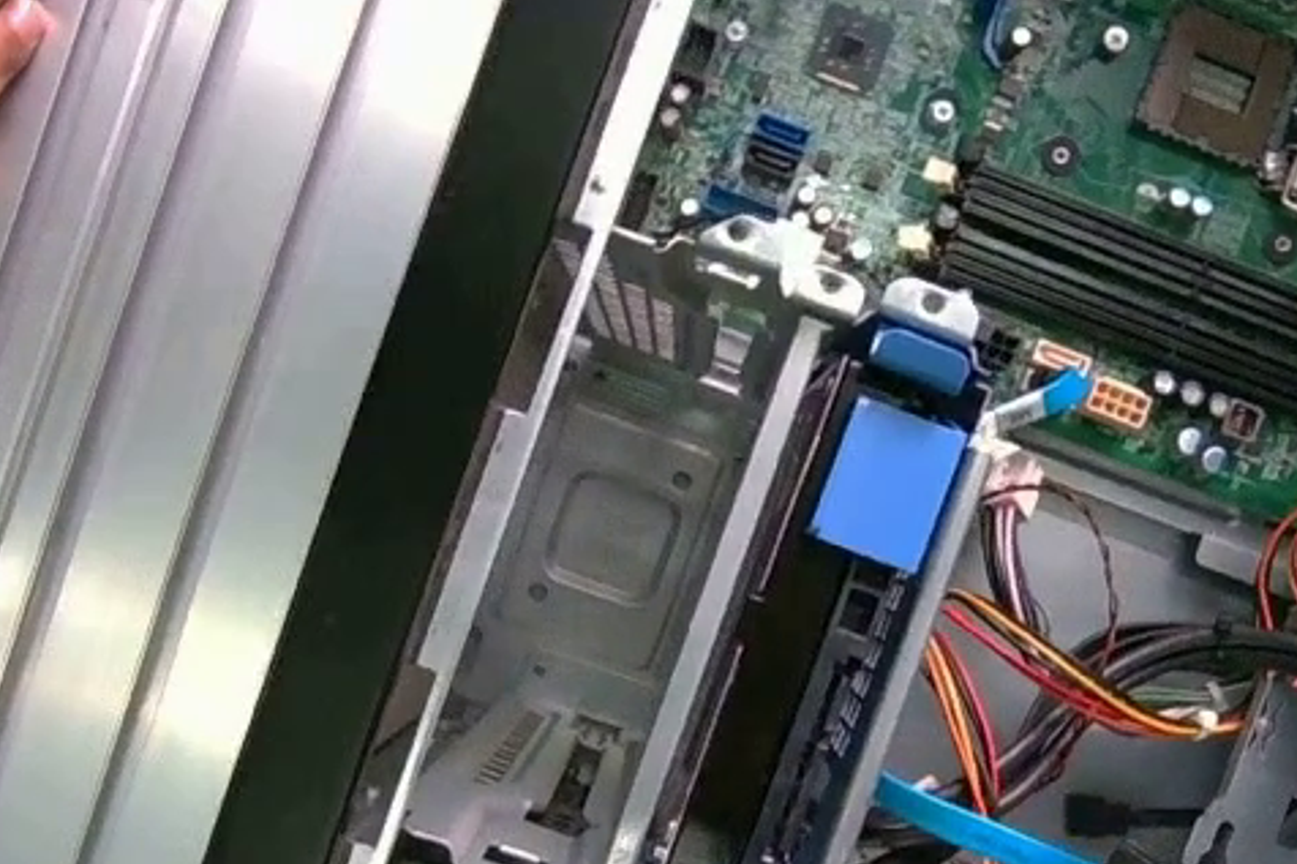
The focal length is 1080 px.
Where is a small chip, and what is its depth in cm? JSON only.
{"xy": [851, 47], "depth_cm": 32.4}
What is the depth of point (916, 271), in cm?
32.9
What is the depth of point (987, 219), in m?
0.32
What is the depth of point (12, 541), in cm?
34.0
